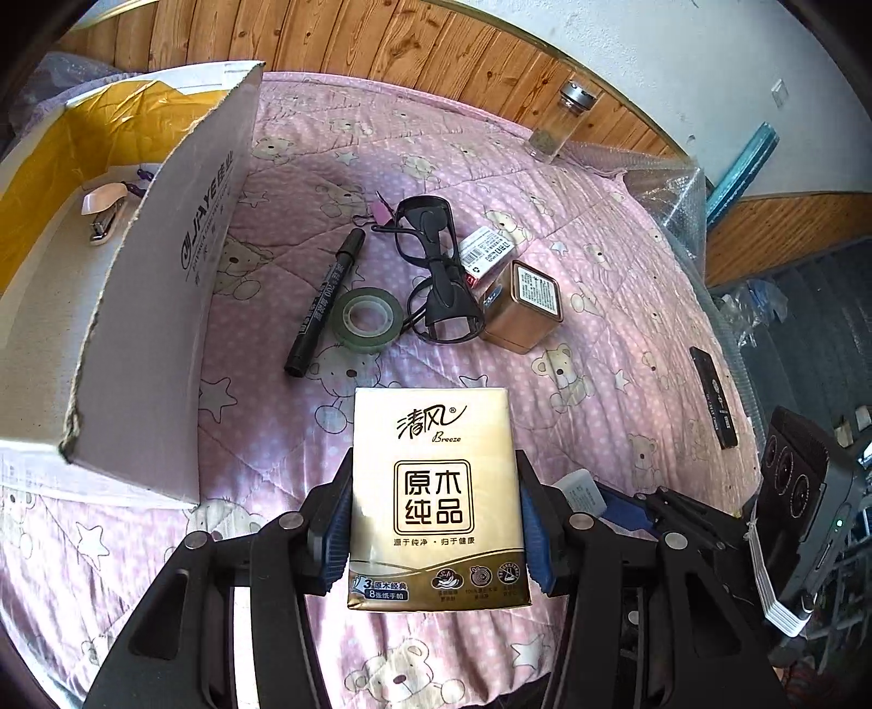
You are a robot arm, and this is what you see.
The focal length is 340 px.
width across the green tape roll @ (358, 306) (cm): 4.8
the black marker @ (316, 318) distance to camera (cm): 19.9
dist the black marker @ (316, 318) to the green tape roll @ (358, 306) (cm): 3.6
